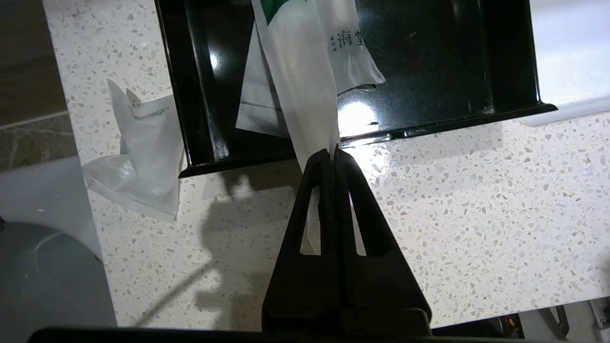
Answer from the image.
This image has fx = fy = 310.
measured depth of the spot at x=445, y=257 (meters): 0.223
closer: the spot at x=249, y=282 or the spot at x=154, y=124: spot at x=154, y=124
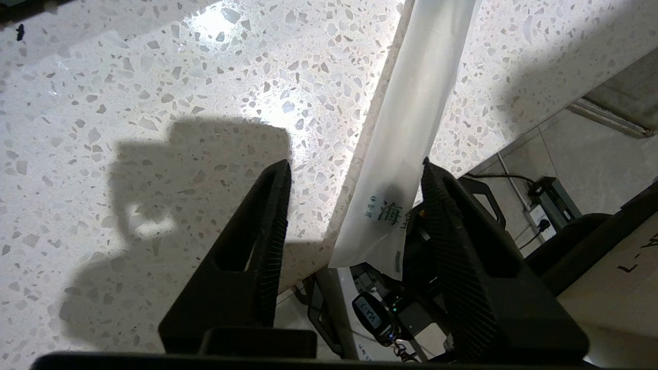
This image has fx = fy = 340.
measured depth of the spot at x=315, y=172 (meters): 0.152
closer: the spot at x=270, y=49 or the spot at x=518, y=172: spot at x=270, y=49
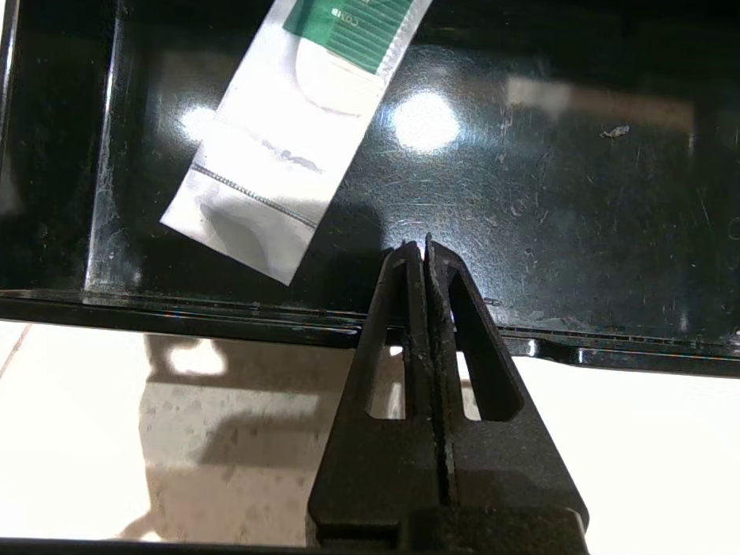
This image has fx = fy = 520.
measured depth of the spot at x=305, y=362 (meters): 0.160
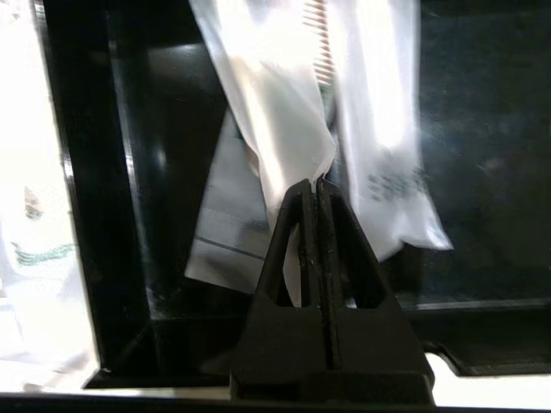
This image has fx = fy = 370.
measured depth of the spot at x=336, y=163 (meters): 0.142
